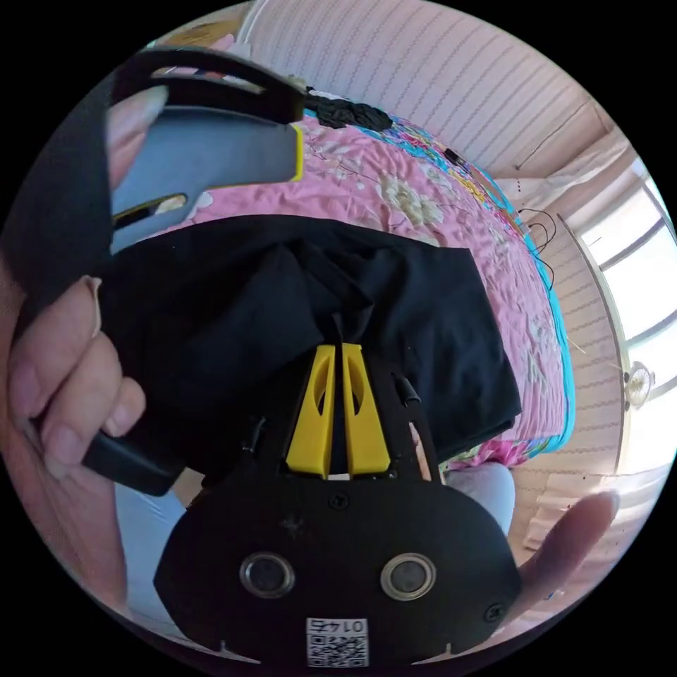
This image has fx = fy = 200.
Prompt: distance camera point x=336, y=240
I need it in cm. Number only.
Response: 15

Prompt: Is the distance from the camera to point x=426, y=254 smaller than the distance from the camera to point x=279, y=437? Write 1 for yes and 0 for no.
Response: 0

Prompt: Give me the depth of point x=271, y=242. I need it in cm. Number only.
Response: 12

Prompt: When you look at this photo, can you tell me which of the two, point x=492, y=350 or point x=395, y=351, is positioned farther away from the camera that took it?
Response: point x=492, y=350

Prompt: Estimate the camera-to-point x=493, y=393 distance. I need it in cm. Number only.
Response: 16

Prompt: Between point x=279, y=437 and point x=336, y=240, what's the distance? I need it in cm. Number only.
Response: 14

